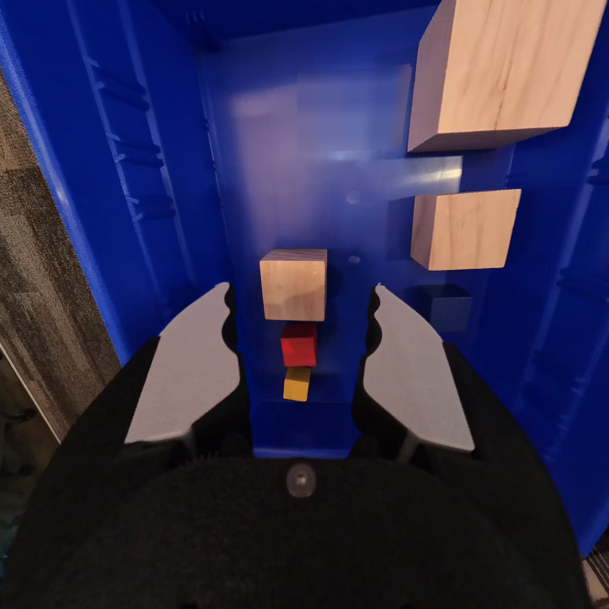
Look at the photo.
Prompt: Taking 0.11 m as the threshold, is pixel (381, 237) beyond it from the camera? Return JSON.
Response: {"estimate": true}

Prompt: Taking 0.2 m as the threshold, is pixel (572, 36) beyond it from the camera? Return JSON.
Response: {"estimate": false}

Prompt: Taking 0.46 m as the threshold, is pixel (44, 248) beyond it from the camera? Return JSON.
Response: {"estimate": true}

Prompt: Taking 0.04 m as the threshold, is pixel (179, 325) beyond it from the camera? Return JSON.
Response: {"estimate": true}

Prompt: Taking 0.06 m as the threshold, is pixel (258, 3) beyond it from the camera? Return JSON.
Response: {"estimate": true}

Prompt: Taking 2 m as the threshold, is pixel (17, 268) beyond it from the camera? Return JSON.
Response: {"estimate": false}

